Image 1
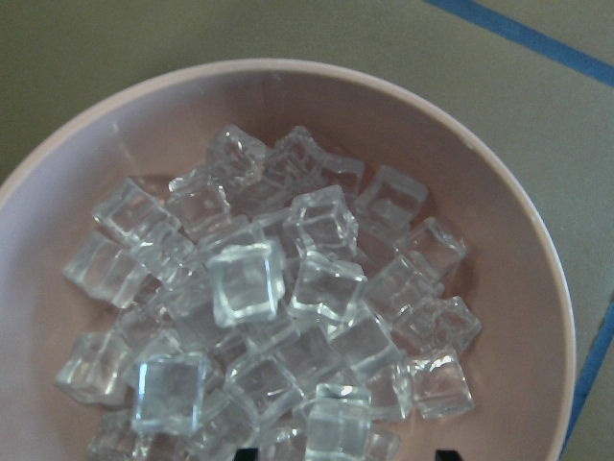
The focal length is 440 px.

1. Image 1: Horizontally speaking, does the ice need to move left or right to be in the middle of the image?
Left
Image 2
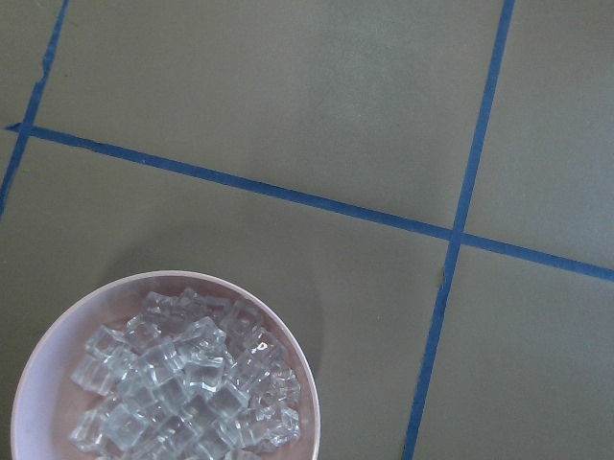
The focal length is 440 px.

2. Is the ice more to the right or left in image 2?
Left
